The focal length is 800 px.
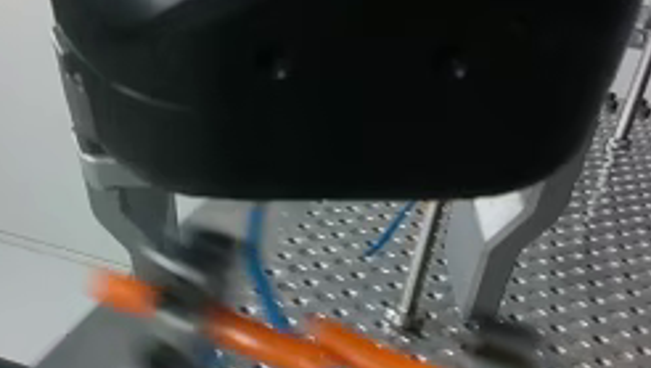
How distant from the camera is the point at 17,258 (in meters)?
1.663

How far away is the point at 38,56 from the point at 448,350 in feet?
4.414

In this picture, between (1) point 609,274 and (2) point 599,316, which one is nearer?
(2) point 599,316

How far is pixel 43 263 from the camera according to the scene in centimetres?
166.6

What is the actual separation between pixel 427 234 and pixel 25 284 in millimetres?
1391

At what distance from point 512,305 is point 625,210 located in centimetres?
18.8

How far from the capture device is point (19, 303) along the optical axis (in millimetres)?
1518

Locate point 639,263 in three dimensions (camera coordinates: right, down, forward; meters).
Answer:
(0.182, 0.047, 0.487)

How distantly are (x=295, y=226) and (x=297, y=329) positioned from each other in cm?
10.8

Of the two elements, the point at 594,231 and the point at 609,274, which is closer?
the point at 609,274

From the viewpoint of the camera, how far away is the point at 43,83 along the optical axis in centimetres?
154.3

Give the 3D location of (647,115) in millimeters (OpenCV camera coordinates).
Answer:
(298, -63, 790)

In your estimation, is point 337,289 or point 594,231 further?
point 594,231

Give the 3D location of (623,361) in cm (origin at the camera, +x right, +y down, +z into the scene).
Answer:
(13.7, 8.3, 38.3)

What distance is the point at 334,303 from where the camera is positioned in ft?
1.269

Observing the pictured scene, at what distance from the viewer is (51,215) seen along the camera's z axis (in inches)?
65.61

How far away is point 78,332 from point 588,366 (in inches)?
9.01

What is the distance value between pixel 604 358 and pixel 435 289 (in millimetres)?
85

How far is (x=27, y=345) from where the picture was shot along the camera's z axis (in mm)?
1404

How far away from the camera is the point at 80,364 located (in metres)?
0.310

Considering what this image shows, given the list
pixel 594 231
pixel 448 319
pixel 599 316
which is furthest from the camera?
pixel 594 231

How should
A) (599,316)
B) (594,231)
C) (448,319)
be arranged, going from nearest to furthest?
(448,319), (599,316), (594,231)

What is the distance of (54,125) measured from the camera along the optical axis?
1576 millimetres
